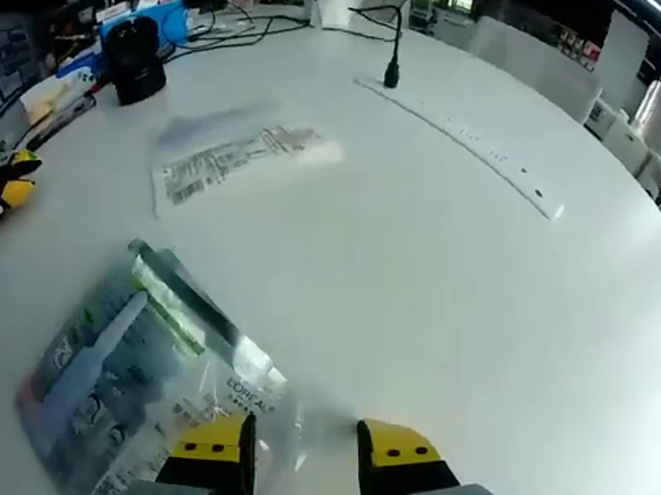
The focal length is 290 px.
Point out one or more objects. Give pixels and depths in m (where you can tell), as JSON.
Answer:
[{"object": "round white table", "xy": [477, 313], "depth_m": 0.152}, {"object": "blue box", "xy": [174, 22]}, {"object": "gooseneck microphone", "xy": [394, 76], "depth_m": 0.320}, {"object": "long strip", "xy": [477, 145], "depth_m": 0.271}, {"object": "stand", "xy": [136, 64], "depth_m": 0.279}]

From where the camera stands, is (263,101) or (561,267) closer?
(561,267)

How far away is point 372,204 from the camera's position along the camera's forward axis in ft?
0.651

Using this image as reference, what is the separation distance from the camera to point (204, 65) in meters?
0.397

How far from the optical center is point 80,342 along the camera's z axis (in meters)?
0.113

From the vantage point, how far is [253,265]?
0.536 ft

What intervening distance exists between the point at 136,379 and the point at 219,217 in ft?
0.377

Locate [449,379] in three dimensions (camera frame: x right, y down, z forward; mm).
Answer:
(63, 66, 129)

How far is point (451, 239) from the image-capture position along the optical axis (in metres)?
0.185

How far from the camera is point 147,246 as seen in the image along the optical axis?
15.4 cm

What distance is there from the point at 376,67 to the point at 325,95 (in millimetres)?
166

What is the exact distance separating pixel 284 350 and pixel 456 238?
13.5 centimetres

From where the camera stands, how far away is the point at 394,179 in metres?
0.217

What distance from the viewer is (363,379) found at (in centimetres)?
12.9

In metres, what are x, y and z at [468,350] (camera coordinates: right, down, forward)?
(0.077, 0.055, 0.139)

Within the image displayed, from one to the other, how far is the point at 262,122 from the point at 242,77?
158mm

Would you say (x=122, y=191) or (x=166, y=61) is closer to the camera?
(x=122, y=191)

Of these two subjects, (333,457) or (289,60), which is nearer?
(333,457)
